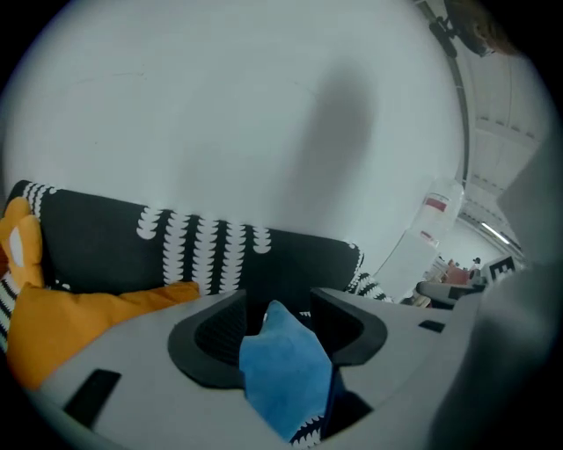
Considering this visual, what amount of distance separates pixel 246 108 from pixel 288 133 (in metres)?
0.106

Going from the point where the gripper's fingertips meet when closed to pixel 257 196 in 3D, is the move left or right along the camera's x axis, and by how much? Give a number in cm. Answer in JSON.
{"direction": "left", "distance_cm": 6.1}

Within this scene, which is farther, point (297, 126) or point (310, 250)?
point (310, 250)

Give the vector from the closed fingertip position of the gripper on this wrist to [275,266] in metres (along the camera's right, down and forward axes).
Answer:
(-0.016, 0.054, 0.227)

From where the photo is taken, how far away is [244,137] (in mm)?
244

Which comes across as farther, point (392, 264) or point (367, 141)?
point (392, 264)

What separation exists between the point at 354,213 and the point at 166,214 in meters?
0.570

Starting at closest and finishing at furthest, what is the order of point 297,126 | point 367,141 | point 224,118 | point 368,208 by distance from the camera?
point 224,118 < point 297,126 < point 367,141 < point 368,208

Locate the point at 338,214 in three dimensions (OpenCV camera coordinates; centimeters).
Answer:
(20.2, -4.1, 43.0)

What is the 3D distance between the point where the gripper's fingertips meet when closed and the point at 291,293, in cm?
30.6

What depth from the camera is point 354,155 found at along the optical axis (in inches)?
13.50

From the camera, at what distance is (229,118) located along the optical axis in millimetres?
216

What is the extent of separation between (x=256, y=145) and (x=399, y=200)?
725 mm

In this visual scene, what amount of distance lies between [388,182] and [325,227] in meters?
0.351

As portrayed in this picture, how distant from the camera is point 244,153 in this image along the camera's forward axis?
0.260 meters

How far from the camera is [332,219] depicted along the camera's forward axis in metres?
0.431

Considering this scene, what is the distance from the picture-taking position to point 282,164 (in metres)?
0.298

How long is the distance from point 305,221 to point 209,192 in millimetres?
274

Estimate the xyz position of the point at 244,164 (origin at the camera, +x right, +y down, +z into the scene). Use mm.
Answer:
(-75, -134, 272)

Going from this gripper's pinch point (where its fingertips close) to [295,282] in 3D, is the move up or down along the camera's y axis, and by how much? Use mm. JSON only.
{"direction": "down", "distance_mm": 115}

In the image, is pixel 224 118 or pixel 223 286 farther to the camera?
pixel 223 286

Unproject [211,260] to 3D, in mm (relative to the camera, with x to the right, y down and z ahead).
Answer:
(-147, 76, 268)

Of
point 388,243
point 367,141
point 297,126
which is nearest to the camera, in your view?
point 297,126

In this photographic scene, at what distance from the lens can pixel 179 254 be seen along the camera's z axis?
24.0 cm

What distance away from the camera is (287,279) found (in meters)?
0.360

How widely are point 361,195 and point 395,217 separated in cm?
38.0

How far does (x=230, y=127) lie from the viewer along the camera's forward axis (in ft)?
0.740
